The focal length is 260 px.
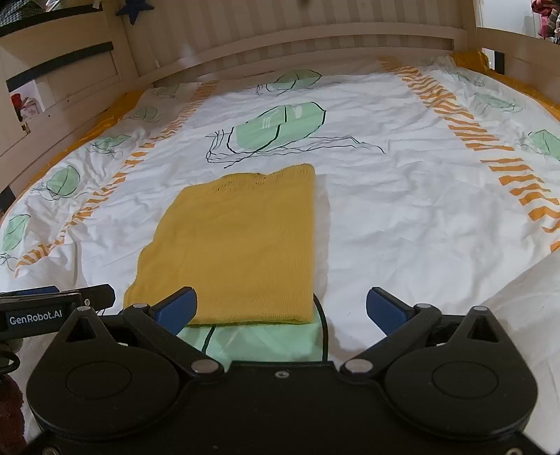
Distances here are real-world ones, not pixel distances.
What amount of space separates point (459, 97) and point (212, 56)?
1.152 m

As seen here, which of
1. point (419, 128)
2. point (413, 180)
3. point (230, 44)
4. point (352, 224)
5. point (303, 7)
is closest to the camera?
point (352, 224)

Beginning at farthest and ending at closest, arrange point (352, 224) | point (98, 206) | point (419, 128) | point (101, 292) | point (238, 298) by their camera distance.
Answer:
point (98, 206)
point (419, 128)
point (352, 224)
point (238, 298)
point (101, 292)

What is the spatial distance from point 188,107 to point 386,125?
0.811 metres

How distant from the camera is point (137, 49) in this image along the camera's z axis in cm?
106.7

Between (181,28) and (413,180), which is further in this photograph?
(181,28)

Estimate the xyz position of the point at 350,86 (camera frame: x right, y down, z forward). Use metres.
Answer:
(0.198, -0.416, 0.673)

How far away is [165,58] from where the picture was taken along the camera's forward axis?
112.2 centimetres

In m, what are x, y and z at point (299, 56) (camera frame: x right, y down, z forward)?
(0.076, -0.835, 1.074)

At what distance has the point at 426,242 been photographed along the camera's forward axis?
0.224 metres

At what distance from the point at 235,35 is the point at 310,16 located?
39.0 cm

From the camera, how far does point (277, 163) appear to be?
433 millimetres

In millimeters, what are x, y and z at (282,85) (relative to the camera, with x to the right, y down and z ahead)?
(-2, -533, 878)

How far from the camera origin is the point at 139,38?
3.355ft

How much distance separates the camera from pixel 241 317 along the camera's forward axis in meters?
0.199

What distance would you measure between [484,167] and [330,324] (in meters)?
0.322

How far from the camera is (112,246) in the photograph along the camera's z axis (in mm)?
341

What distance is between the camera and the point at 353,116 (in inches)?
20.08

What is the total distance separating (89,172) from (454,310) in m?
0.885

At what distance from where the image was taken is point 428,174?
312 mm

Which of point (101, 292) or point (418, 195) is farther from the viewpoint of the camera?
point (418, 195)

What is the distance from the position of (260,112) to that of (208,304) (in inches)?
23.03

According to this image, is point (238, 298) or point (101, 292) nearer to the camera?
point (101, 292)
